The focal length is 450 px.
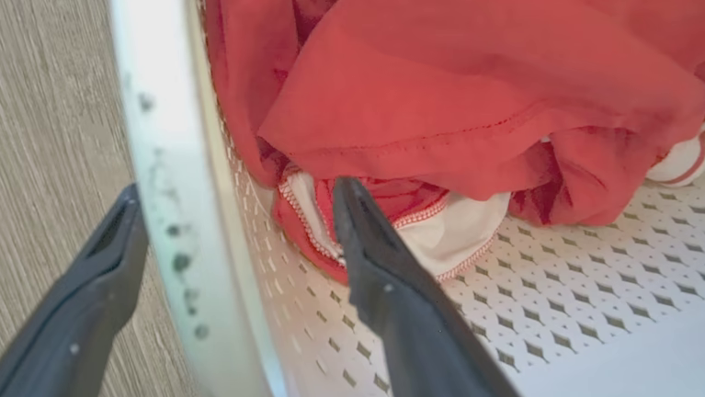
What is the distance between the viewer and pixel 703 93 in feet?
0.612

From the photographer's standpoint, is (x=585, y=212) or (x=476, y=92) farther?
(x=585, y=212)

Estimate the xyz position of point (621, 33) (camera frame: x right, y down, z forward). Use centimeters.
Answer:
(9.0, -5.6, 16.4)

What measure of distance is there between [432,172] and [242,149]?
0.079m

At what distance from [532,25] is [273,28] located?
9.0cm

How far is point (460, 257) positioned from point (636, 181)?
0.287ft

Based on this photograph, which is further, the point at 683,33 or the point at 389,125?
the point at 683,33

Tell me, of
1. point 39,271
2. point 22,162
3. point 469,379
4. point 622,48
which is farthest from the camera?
point 39,271

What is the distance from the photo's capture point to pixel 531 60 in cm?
15.9

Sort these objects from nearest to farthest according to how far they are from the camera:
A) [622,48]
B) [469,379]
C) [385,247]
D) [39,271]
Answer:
[469,379] → [385,247] → [622,48] → [39,271]

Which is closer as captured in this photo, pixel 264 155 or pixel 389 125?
pixel 389 125

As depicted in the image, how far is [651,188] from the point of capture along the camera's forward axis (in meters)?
0.267

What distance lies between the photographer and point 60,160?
0.195 m

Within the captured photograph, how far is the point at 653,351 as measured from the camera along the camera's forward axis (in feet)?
0.623

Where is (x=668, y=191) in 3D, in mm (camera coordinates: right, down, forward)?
(159, -5, 263)

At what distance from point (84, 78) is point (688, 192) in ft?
0.998

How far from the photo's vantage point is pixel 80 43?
0.590 ft

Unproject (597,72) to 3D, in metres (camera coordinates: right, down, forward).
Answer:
(0.083, -0.044, 0.167)

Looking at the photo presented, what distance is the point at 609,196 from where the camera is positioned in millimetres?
228

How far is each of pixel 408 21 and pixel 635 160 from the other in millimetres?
140

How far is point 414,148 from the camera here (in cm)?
17.8

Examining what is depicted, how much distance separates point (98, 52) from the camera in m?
0.185

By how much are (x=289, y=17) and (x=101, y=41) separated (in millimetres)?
92
